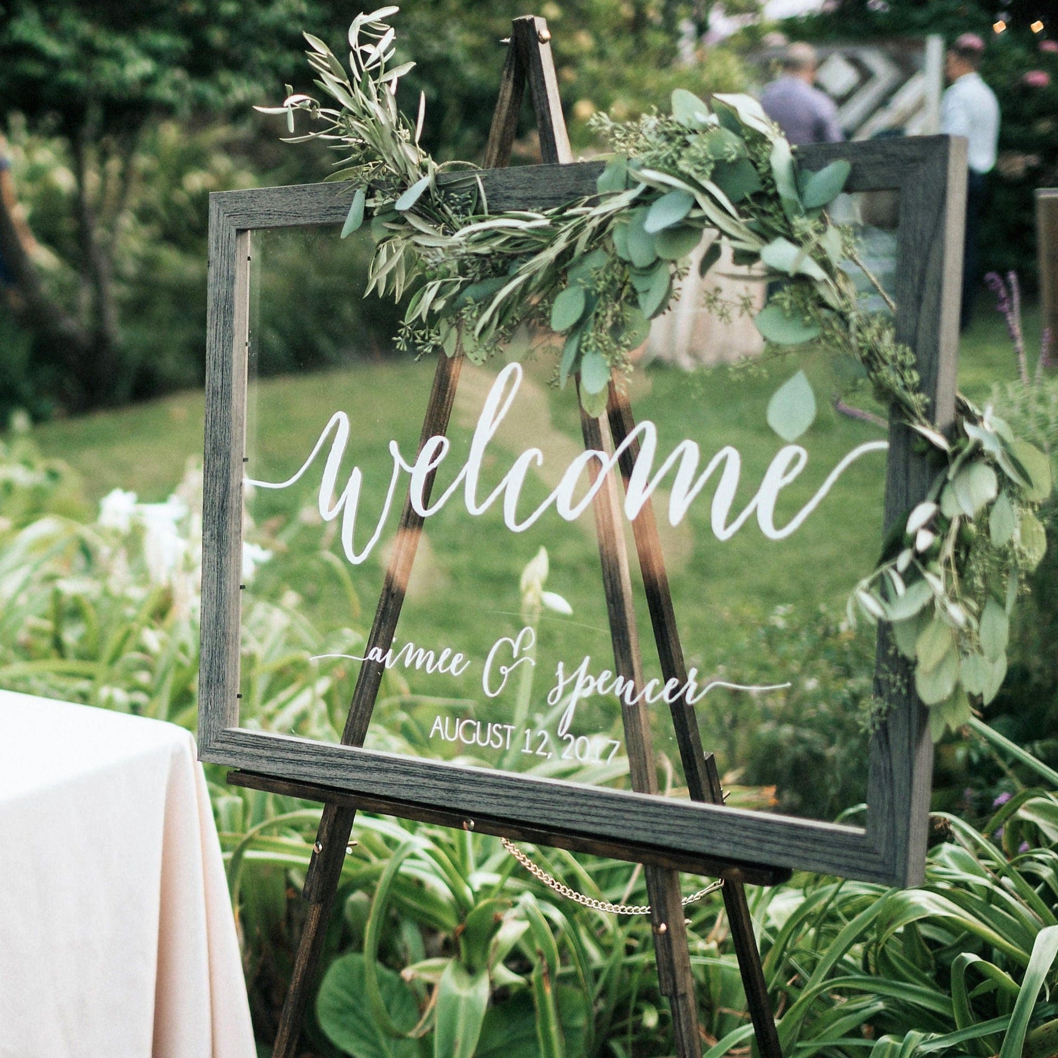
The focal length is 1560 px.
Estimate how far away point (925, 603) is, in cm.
121.1
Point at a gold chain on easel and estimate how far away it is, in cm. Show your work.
Location: (591, 899)
Endpoints: (504, 846), (715, 891)
Apparent size = sqrt((715 - 504)^2 + (891 - 846)^2) = 216 px
Real size ≈ 21.2 cm
Depth = focal length * real size / apparent size = 1560 * 21.2 / 216 = 153.1 cm
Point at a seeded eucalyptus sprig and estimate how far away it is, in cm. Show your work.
Location: (636, 282)
Endpoints: (308, 39), (1038, 563)
Apparent size = sqrt((1038 - 308)^2 + (563 - 39)^2) = 899 px
Real size ≈ 72.3 cm
Depth = focal length * real size / apparent size = 1560 * 72.3 / 899 = 125.5 cm
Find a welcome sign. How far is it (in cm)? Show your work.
Location: (533, 578)
Endpoints: (211, 435), (919, 710)
Apparent size = sqrt((919 - 211)^2 + (710 - 435)^2) = 760 px
Real size ≈ 69.3 cm
Depth = focal length * real size / apparent size = 1560 * 69.3 / 760 = 142.2 cm
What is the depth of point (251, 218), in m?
1.46
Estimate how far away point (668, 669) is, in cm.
136.2
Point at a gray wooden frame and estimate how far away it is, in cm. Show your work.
Location: (553, 798)
Endpoints: (204, 592), (924, 491)
Apparent size = sqrt((924 - 204)^2 + (592 - 491)^2) = 727 px
Real size ≈ 61.6 cm
Depth = focal length * real size / apparent size = 1560 * 61.6 / 727 = 132.2 cm
